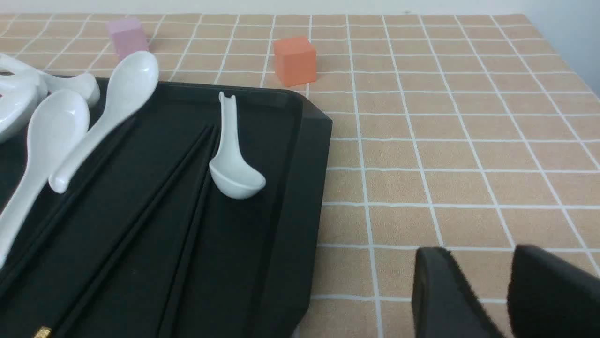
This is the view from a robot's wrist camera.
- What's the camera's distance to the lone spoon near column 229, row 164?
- That's 351 mm.
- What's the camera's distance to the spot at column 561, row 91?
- That's 459 mm.
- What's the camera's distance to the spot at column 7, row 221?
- That's 303 mm.
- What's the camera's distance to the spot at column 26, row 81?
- That's 427 mm.
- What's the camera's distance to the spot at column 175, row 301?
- That's 273 mm.
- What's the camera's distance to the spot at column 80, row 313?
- That's 269 mm.
